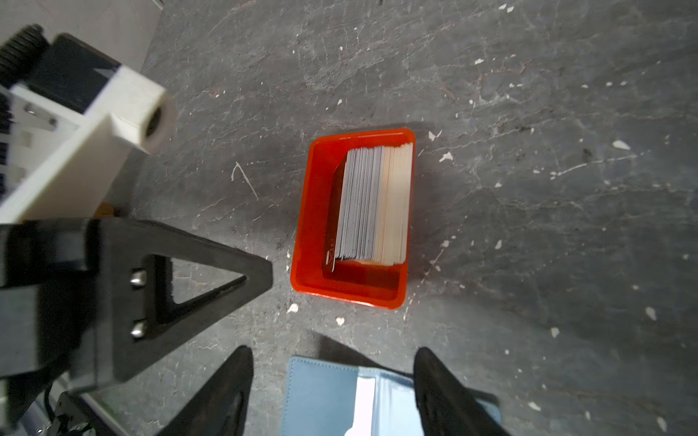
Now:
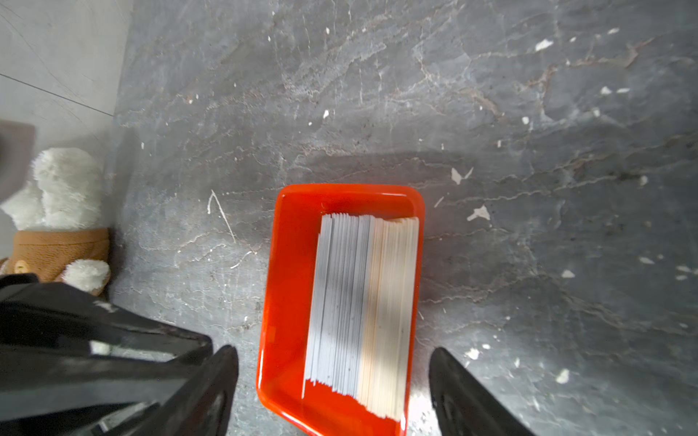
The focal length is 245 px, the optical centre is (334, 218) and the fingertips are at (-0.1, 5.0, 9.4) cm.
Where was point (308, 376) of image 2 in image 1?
[338, 254]
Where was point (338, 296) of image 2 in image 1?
[360, 197]
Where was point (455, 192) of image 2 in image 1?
[431, 145]
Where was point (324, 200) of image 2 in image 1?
[347, 144]
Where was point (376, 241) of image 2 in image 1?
[385, 159]
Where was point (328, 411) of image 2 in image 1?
[347, 288]
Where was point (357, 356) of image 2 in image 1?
[374, 230]
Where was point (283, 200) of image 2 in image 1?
[316, 146]
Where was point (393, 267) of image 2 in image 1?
[397, 171]
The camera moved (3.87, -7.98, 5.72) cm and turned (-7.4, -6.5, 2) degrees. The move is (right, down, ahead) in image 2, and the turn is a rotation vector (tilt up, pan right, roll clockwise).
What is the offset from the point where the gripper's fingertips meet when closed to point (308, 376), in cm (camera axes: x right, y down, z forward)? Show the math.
In image 1: (338, 254)
Lens distortion: small
With the camera's turn undone = (338, 254) rotated by (7.4, 6.5, -2) degrees = (367, 222)
Shift in y = 222 − 376 = -154 px
Pixels from centre = 222 − 218 = 4 px
Depth = (focal length × move down − pixels from centre × move ahead) ÷ shift = (245 × (-7.98) − 4 × 5.72) ÷ (-154) = (-1955.1 − 22.88) ÷ (-154) = -1977.98 ÷ (-154) = 12.8 cm
Right of the camera ≈ -1.3 cm
Down from the camera ≈ 7.7 cm
From the fingertips = (right, down, depth) − fingertips = (-1.3, 7.7, 12.8) − (-0.1, 5.0, 9.4) = (-1.2, 2.7, 3.4) cm
If I closed now, would that point be between the fingertips? no
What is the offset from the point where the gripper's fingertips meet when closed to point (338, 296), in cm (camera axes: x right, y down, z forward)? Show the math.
In image 1: (360, 197)
Lens distortion: small
With the camera's turn undone = (360, 197) rotated by (7.4, 6.5, -2) degrees = (388, 162)
Shift in y = 162 − 296 = -134 px
Pixels from centre = 162 − 218 = -56 px
Depth = (focal length × move down − pixels from centre × move ahead) ÷ shift = (245 × (-7.98) − (-56) × 5.72) ÷ (-134) = (-1955.1 − (-320.32)) ÷ (-134) = -1634.78 ÷ (-134) = 12.2 cm
Right of the camera ≈ 0.2 cm
Down from the camera ≈ 3.6 cm
From the fingertips = (right, down, depth) − fingertips = (0.2, 3.6, 12.2) − (-0.1, 5.0, 9.4) = (0.3, -1.4, 2.8) cm
If I closed now, would that point be between the fingertips? no
